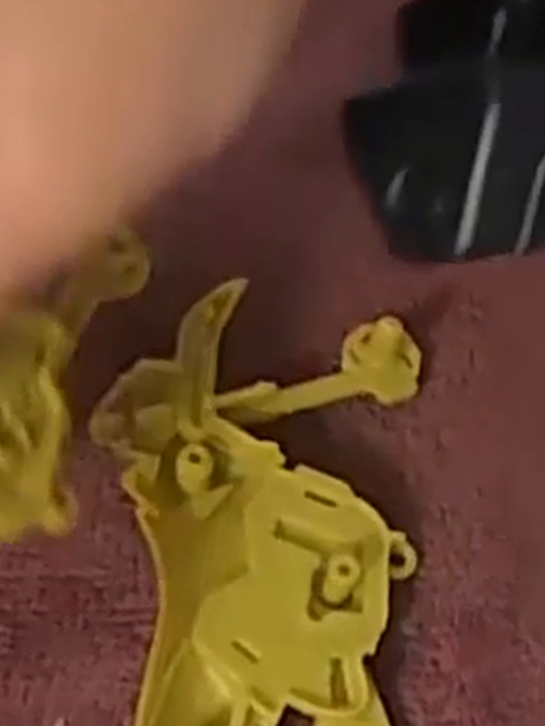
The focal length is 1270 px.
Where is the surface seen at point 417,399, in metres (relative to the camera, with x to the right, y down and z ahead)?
(0.026, 0.006, 0.229)

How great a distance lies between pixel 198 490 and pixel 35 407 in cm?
4.3

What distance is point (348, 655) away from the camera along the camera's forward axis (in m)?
0.199

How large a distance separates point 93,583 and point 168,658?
0.023m

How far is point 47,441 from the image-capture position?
0.179 meters

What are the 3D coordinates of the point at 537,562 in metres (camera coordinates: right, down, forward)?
(0.043, 0.033, 0.212)

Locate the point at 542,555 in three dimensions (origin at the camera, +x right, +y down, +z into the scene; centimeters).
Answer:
(4.4, 3.2, 21.3)

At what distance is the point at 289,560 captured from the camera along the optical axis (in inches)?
8.13

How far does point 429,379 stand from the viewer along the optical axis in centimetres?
23.2

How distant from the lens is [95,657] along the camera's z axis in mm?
206

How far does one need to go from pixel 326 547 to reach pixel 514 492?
35 mm

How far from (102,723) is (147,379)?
56 millimetres

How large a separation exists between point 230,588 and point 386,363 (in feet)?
0.165

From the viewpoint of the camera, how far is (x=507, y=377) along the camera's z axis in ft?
0.759

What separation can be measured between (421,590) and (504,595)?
0.013 m

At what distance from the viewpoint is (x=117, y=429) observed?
0.699 ft

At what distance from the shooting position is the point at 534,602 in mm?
209

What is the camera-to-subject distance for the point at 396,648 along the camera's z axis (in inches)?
8.13
